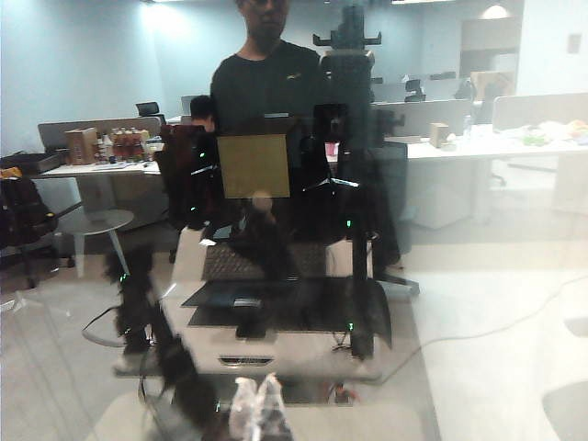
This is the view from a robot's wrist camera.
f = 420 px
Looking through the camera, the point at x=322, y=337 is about 1.170 m away.
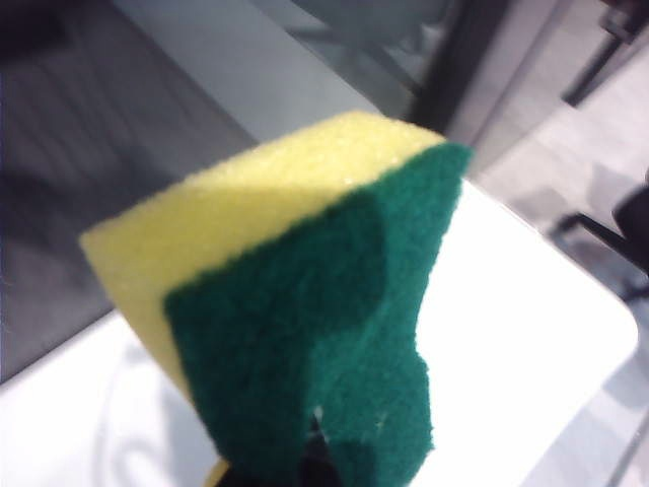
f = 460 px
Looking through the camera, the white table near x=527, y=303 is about 0.619 m away.
